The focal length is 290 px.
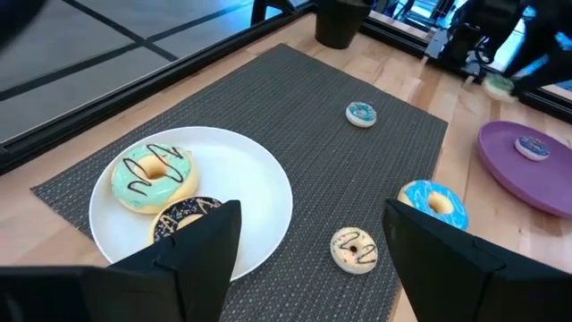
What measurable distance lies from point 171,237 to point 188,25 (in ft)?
8.34

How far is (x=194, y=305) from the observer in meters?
0.07

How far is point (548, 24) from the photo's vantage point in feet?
1.17

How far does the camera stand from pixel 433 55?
641 mm

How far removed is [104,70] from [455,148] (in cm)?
191.4

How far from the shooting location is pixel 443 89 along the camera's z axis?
0.59 metres

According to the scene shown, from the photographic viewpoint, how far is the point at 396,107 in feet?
1.66

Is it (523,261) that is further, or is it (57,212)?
(57,212)

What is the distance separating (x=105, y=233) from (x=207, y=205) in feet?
0.29

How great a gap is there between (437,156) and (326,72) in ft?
0.81

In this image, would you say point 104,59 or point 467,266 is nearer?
point 467,266

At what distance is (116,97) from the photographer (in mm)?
368

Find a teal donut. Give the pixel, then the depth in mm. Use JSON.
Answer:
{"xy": [152, 177], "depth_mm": 280}

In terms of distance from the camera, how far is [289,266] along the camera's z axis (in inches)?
10.98

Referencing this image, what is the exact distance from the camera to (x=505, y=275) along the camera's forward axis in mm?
55

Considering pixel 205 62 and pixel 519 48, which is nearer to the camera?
pixel 519 48

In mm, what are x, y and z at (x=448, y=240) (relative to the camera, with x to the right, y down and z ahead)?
(40, 19, 71)

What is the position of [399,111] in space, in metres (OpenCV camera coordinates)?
(0.192, -0.092, 0.500)
